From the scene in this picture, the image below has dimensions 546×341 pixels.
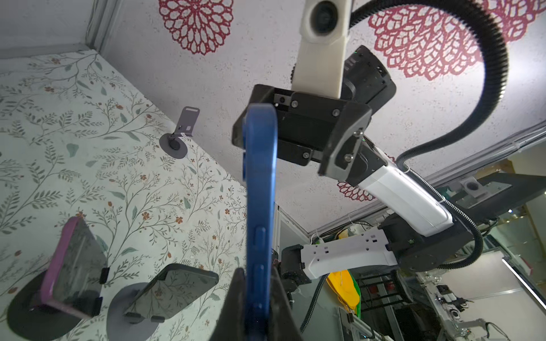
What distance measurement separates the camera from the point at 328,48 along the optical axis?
16.6 centimetres

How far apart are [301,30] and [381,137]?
0.576 meters

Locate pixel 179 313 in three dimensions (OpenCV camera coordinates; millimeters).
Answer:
(-148, 262, 368)

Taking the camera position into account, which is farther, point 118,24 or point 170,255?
point 118,24

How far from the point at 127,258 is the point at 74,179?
169mm

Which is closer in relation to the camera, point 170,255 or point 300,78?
point 300,78

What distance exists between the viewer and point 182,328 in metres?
0.359

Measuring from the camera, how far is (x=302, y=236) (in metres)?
0.848

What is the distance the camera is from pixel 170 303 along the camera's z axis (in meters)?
0.277

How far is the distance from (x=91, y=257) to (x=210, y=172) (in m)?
0.408

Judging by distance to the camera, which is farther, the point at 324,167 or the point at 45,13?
the point at 45,13

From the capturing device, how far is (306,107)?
189mm

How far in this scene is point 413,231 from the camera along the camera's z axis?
357 millimetres

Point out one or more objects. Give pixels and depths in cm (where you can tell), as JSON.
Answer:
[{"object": "purple-cased phone", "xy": [73, 259], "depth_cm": 19.0}, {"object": "small empty grey metal stand", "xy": [184, 124], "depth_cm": 53.3}, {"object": "dark phone", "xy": [177, 284], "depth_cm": 24.0}, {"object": "smartphone", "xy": [259, 192]}]

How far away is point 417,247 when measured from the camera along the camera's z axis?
344 mm

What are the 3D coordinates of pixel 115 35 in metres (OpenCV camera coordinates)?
(-0.422, -0.372, 0.570)

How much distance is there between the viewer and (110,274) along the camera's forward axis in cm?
32.5

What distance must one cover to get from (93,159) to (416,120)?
2.757 feet
